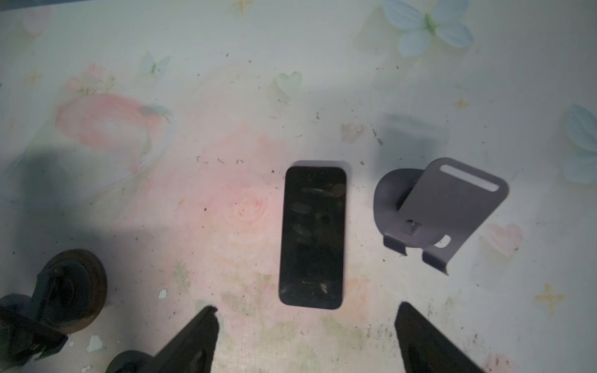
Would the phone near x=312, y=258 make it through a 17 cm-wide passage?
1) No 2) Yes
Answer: 2
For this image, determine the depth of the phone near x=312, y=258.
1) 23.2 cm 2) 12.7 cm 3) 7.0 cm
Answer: 1
